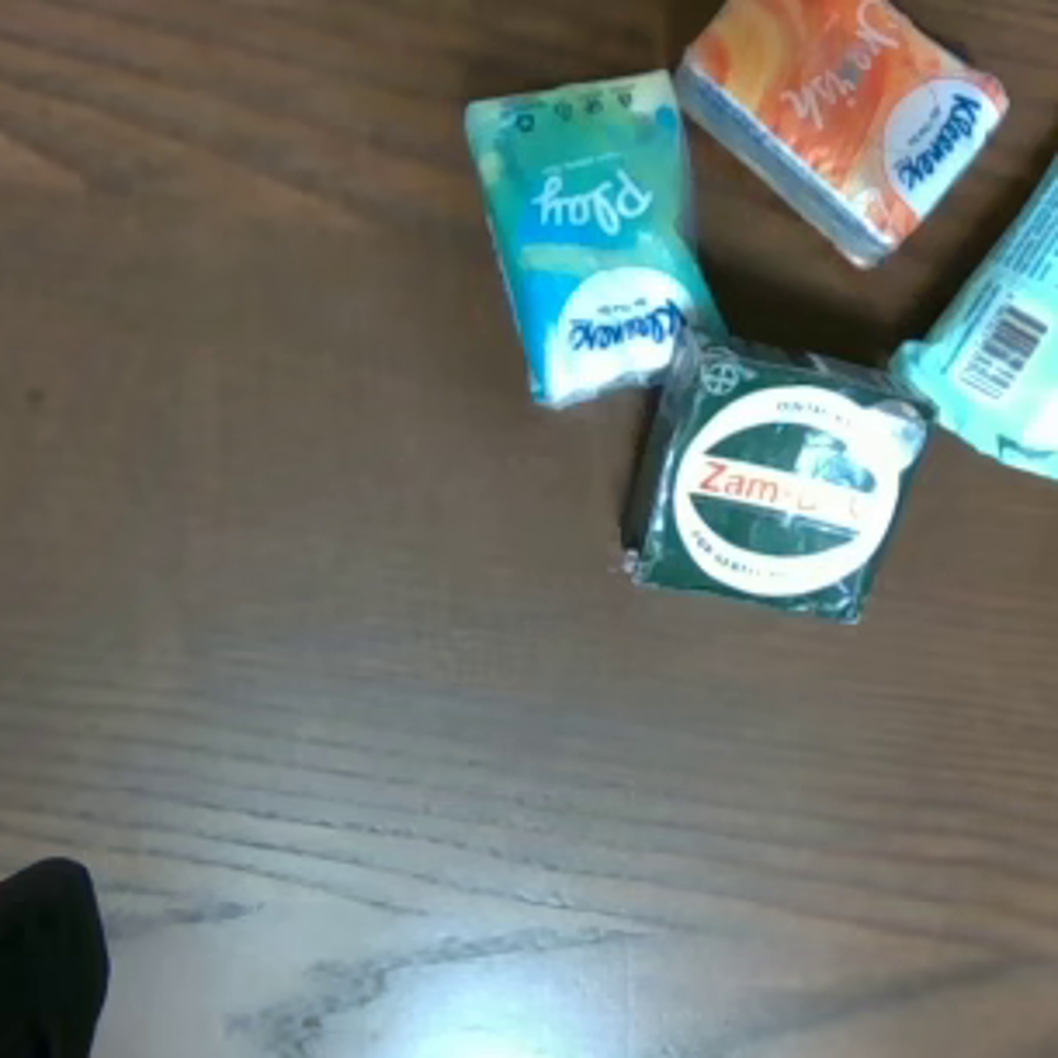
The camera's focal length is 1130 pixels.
(1) If you kept only the pixel columns with index below width / 2, would the orange pack at pixel x=855, y=112 still be visible?
Solution: No
(2) Drag the orange pack at pixel x=855, y=112 horizontally toward the nearest side edge of the frame. Which of its sides is at the back, left or right?
Solution: Left
